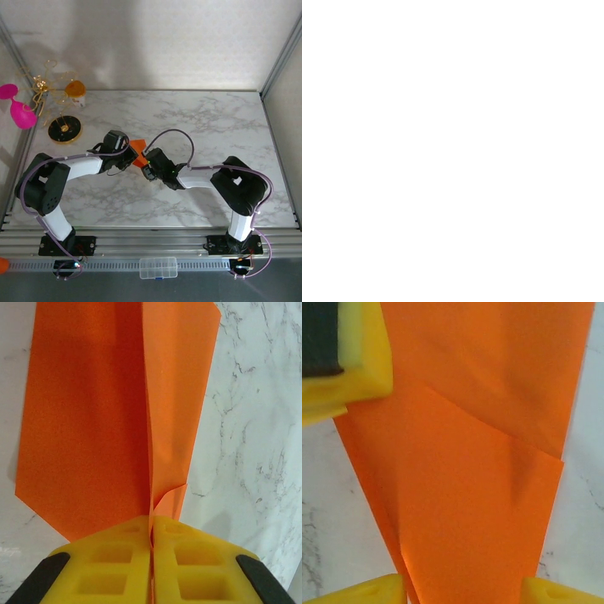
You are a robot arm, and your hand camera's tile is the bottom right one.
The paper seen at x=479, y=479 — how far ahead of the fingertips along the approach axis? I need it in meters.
approximately 0.037 m
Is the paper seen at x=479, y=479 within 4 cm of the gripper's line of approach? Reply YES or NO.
YES
